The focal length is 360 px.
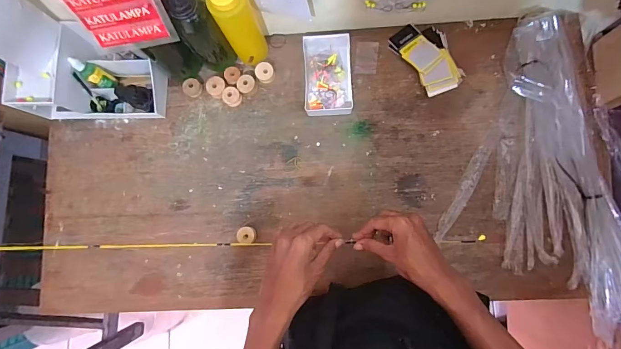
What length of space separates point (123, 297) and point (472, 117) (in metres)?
0.697

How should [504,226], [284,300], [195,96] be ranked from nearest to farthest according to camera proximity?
[284,300]
[504,226]
[195,96]

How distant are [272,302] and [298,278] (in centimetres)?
4.1

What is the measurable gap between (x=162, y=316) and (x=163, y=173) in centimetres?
86.6

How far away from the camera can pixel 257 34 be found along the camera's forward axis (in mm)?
601

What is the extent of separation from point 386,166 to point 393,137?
0.179 ft

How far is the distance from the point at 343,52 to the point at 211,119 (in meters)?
0.271

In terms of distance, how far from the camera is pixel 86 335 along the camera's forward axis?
1.365m

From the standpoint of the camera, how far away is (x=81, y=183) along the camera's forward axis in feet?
2.195

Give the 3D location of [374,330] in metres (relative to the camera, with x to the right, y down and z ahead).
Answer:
(0.078, 0.190, 0.439)

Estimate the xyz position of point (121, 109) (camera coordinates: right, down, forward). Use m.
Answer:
(-0.350, -0.121, 0.671)

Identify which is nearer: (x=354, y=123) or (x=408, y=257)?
(x=408, y=257)

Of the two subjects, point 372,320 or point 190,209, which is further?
point 190,209

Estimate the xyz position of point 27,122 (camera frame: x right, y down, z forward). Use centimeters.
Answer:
(-54.9, -10.2, 70.6)

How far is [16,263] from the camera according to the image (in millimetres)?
1092

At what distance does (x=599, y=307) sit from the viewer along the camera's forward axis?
55.7 cm

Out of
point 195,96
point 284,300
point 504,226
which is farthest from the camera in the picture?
point 195,96

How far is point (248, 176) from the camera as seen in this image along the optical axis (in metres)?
0.652

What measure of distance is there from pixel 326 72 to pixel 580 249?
0.506 metres

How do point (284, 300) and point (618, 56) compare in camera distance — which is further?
point (618, 56)

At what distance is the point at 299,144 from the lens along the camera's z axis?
25.62 inches

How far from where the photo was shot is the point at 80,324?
3.294 feet

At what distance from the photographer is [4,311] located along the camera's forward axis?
3.553 feet
